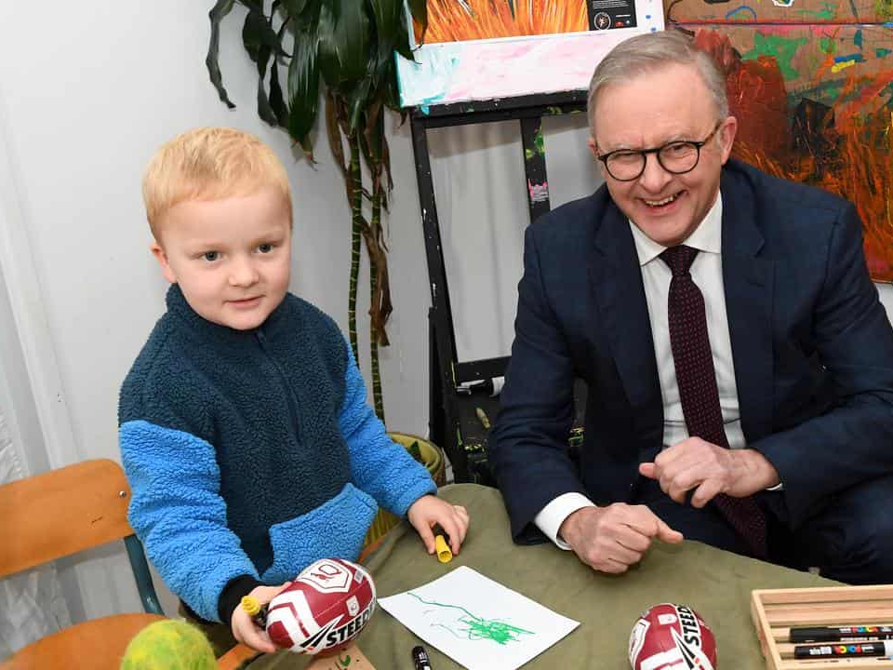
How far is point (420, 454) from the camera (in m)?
2.203
